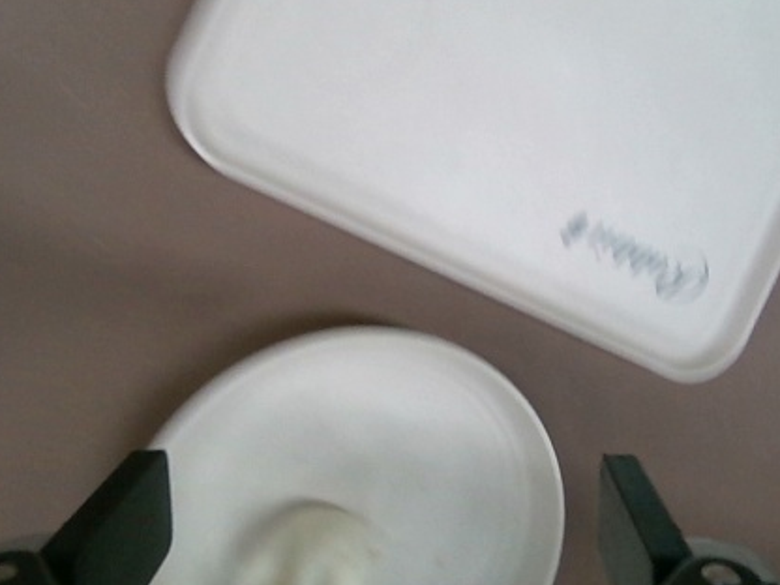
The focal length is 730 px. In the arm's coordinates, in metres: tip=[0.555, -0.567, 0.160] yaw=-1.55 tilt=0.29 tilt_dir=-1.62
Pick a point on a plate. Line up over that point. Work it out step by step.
Plate: at (396, 428)
Spot straight below the gripper: (306, 336)
Error right in the image ≈ 0.040 m
Error up in the image ≈ -0.050 m
Image right, in the arm's axes = (cos(yaw), sin(yaw)) = (cos(-1.55), sin(-1.55)) = (0.021, -1.000)
Image up, in the arm's axes = (-sin(yaw), cos(yaw)) = (1.000, 0.021)
Move = error right × image right + error up × image up = 0.040 × (0.021, -1.000) + (-0.050) × (1.000, 0.021) = (-0.049, -0.041) m
New position = tip + move = (0.555, -0.567) + (-0.049, -0.041) = (0.506, -0.608) m
Length of the move = √((-0.049)² + (-0.041)²) = 0.064 m
Lined up to begin with (within 0.02 m)? 0.064 ≥ 0.02, so no
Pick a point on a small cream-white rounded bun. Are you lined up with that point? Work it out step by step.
Small cream-white rounded bun: at (300, 584)
Spot straight below the gripper: (306, 336)
Error right in the image ≈ -0.006 m
Error up in the image ≈ -0.113 m
Image right, in the arm's axes = (cos(yaw), sin(yaw)) = (cos(-1.55), sin(-1.55)) = (0.021, -1.000)
Image up, in the arm's axes = (-sin(yaw), cos(yaw)) = (1.000, 0.021)
Move = error right × image right + error up × image up = -0.006 × (0.021, -1.000) + (-0.113) × (1.000, 0.021) = (-0.113, 0.004) m
New position = tip + move = (0.555, -0.567) + (-0.113, 0.004) = (0.442, -0.563) m
Length of the move = √((-0.113)² + 0.004²) = 0.113 m
Lined up (within 0.02 m)? 0.113 ≥ 0.02, so no
